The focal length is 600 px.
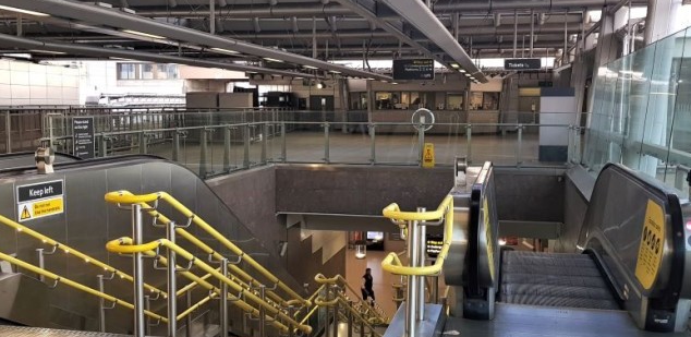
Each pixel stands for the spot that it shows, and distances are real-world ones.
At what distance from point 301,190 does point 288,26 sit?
7.79 metres

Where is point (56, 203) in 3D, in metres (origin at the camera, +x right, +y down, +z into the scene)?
(-2.92, 0.35, 6.29)

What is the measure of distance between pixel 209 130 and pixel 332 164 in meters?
4.00

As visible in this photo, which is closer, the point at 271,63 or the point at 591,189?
the point at 591,189

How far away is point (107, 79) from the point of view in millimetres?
59034

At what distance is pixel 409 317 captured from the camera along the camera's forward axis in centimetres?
326

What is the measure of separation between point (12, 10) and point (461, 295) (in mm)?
7401

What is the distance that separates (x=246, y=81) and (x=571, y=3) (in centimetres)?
3252

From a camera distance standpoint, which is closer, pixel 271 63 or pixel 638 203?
pixel 638 203

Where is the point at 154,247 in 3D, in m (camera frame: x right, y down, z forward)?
(-1.12, 0.46, 3.61)

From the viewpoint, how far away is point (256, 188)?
13.7m

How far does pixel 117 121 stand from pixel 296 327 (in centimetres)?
813

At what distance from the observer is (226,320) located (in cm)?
617

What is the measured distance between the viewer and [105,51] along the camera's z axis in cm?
1691

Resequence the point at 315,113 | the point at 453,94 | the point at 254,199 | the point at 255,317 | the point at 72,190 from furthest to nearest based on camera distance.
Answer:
1. the point at 453,94
2. the point at 315,113
3. the point at 254,199
4. the point at 255,317
5. the point at 72,190

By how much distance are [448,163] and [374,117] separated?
44.1 feet

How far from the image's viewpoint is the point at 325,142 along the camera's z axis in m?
15.3

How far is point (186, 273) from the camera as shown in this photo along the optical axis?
565 centimetres

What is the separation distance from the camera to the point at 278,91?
41.6 metres

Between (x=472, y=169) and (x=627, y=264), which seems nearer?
(x=627, y=264)

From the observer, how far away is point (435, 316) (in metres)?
3.66

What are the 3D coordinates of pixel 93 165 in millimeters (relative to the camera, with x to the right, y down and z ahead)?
(-2847, -37, 6992)

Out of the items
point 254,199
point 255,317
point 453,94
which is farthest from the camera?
point 453,94
